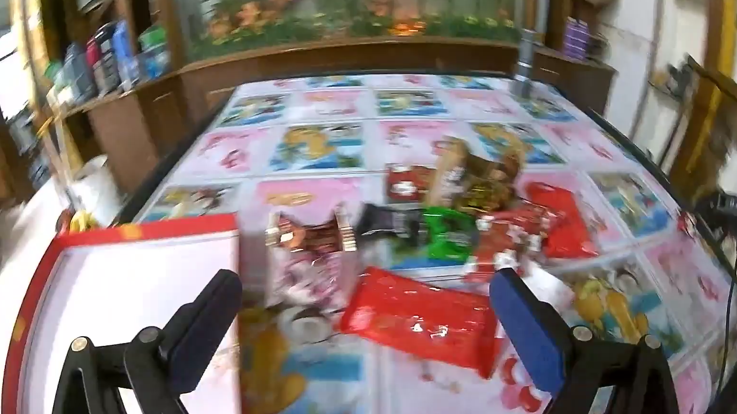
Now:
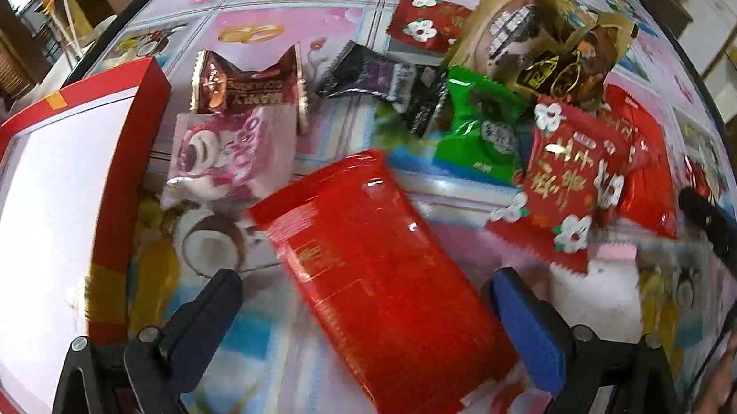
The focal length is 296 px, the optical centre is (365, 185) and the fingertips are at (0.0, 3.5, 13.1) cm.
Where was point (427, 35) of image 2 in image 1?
[408, 191]
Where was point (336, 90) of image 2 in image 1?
[363, 232]
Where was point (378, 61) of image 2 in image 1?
[382, 212]
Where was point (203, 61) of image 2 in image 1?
[275, 219]
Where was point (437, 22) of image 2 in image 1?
[412, 181]
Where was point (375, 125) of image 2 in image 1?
[391, 247]
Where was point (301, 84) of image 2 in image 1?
[347, 232]
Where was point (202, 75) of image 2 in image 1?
[277, 228]
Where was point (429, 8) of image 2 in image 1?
[404, 172]
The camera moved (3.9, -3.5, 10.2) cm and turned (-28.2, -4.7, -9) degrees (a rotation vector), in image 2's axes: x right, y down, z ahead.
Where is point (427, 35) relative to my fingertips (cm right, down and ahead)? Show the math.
Match in image 1: (408, 191)
Lens distortion: too large to triangulate
Estimated depth ≈ 14.9 cm
Right of the camera ≈ 3.5 cm
Down from the camera ≈ -8.5 cm
From the fingertips = (right, down, depth) − fingertips = (3.5, -8.5, 14.9) − (0.0, 3.5, 13.1) = (3.5, -12.0, 1.8) cm
Between the fingers? no
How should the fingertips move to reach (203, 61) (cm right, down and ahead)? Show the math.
Match in image 1: (275, 219)
Lens distortion: too large to triangulate
Estimated depth ≈ 13.9 cm
Right of the camera ≈ -9.2 cm
Down from the camera ≈ -7.1 cm
From the fingertips = (right, down, depth) − fingertips = (-9.2, -7.1, 13.9) − (0.0, 3.5, 13.1) = (-9.2, -10.6, 0.8) cm
Between the fingers? no
